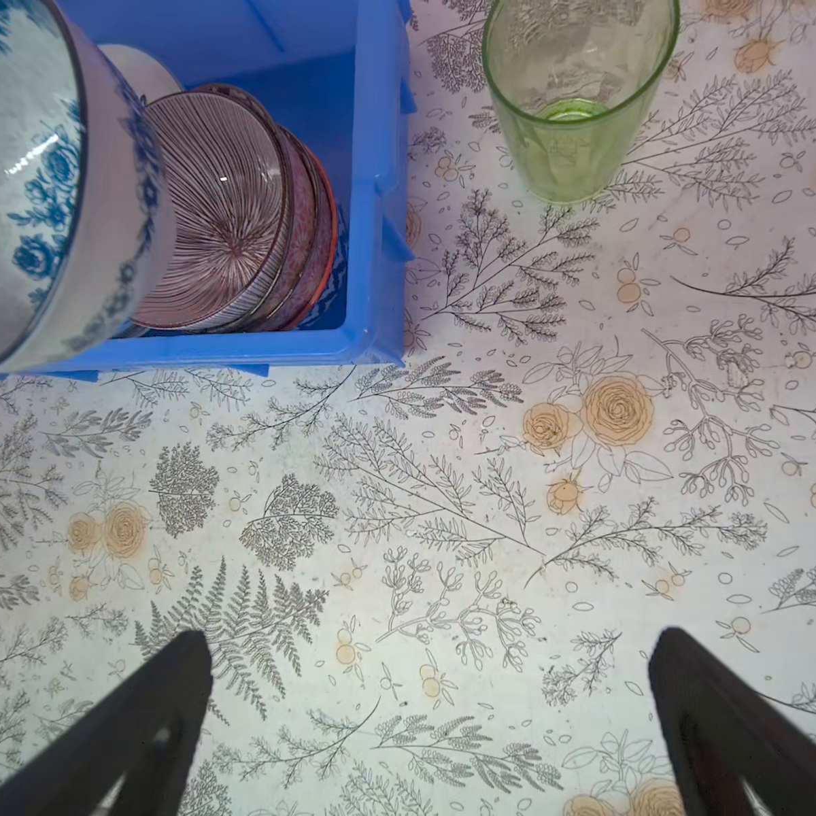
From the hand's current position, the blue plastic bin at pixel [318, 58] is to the left.
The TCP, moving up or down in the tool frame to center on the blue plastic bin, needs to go 5.7 inches up.
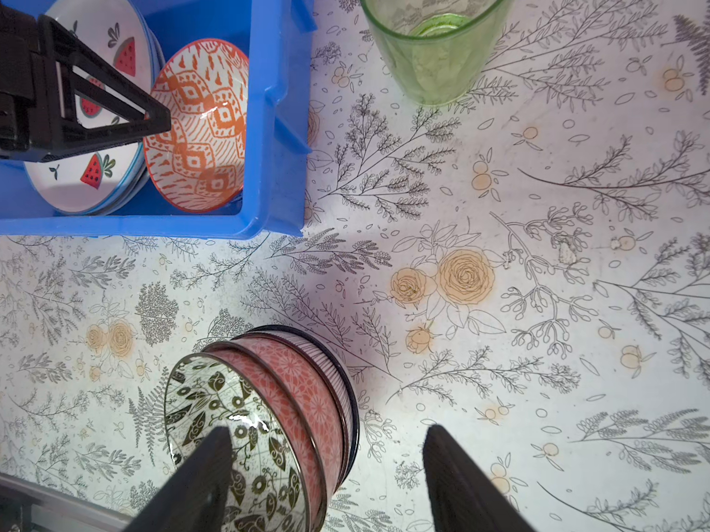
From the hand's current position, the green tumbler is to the right.
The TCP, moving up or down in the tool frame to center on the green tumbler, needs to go 4.5 inches up.
